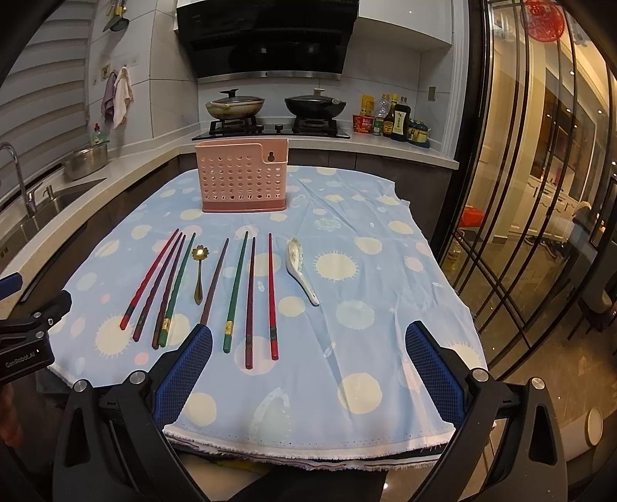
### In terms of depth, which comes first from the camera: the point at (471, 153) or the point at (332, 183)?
The point at (332, 183)

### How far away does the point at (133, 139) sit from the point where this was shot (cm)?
81 centimeters

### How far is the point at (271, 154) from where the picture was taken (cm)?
48 centimeters

